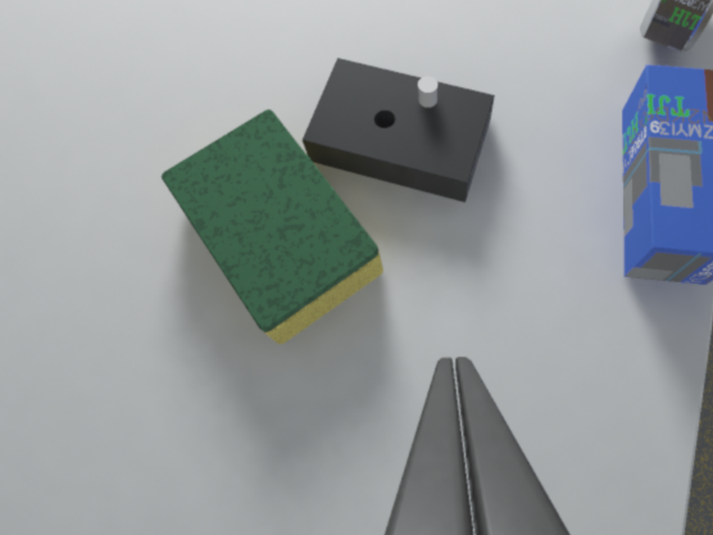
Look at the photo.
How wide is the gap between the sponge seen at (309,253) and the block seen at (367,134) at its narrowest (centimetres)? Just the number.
0.4
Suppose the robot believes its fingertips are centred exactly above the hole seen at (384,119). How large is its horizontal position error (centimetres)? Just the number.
17.7
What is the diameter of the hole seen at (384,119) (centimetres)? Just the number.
1.3
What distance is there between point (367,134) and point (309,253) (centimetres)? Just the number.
8.5
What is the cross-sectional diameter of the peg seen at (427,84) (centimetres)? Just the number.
1.1
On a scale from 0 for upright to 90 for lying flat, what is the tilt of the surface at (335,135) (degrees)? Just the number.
90
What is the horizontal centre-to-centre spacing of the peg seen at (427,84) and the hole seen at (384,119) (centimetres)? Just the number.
3.0
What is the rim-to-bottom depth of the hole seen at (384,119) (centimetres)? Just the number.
1.2
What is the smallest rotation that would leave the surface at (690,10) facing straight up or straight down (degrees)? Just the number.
72
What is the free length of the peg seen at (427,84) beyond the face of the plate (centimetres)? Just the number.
1.5
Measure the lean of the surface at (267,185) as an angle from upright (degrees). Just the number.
90
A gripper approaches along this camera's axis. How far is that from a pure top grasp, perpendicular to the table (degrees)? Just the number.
20
